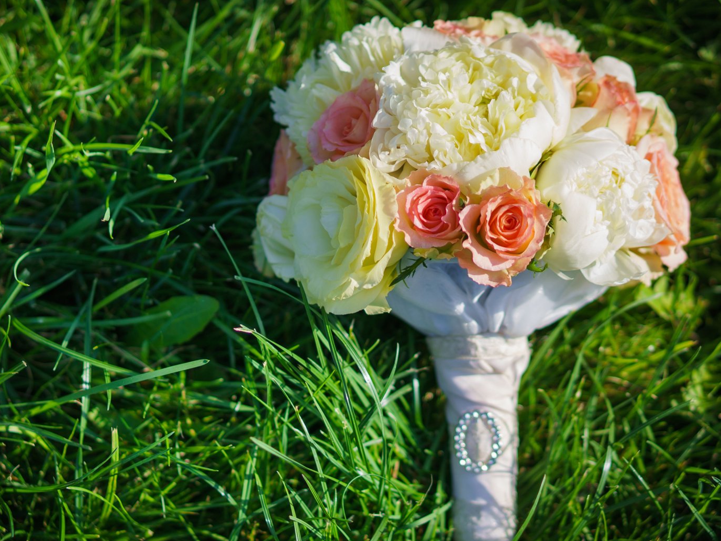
Of the white ribbon wrap @ column 485, row 390 and the bridal bouquet @ column 470, row 212, the lower depth value goes to the bridal bouquet.
From the lens, the cream peony @ column 468, row 106 is about 36.7 cm away.
The distance from the camera to the point at column 612, row 361 is 50.8 cm.
